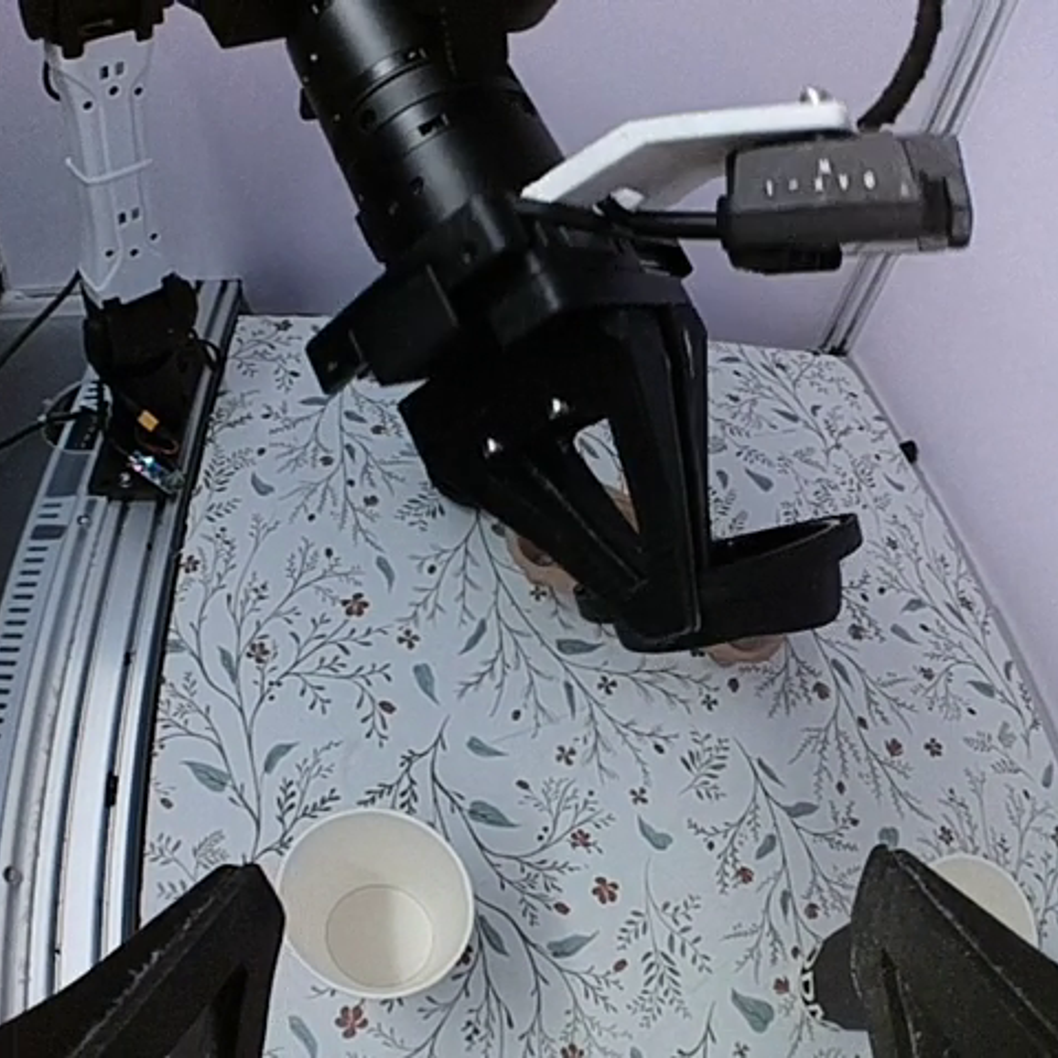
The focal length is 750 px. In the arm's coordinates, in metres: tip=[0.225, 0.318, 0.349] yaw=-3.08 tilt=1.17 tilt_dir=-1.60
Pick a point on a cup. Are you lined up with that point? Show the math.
Cup: at (375, 887)
Spot straight below the gripper: (437, 1028)
Gap right in the image ≈ -0.038 m
Gap up in the image ≈ 0.081 m
Image right, in the arm's axes = (cos(yaw), sin(yaw)) = (cos(-3.08), sin(-3.08)) = (-0.998, -0.062)
Image up, in the arm's axes = (-sin(yaw), cos(yaw)) = (0.062, -0.998)
Move = gap right * image right + gap up * image up = -0.038 * (-0.998, -0.062) + 0.081 * (0.062, -0.998) = (0.043, -0.078) m
Target = tip + move = (0.225, 0.318) + (0.043, -0.078) = (0.268, 0.240) m
Length of the move = sqrt(0.043^2 + (-0.078)^2) = 0.089 m
Lined up (within 0.02 m)? 0.089 >= 0.02, so no
